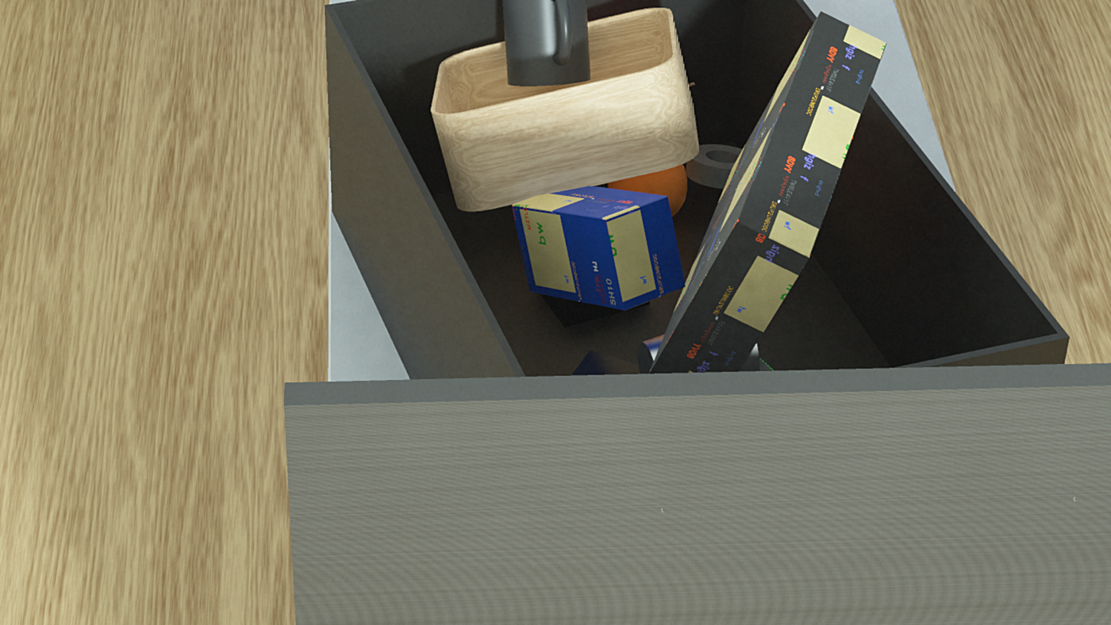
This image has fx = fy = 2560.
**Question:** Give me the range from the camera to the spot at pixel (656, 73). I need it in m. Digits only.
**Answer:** 2.05

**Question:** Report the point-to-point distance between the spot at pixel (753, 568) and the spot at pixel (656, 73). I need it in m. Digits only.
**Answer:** 0.63

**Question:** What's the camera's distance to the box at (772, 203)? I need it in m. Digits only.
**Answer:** 1.84

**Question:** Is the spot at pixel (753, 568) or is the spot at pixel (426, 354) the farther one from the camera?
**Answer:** spot at pixel (426, 354)

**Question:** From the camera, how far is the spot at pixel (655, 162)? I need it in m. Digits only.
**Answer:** 2.08

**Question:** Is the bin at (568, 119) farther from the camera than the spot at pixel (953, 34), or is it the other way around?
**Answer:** spot at pixel (953, 34)

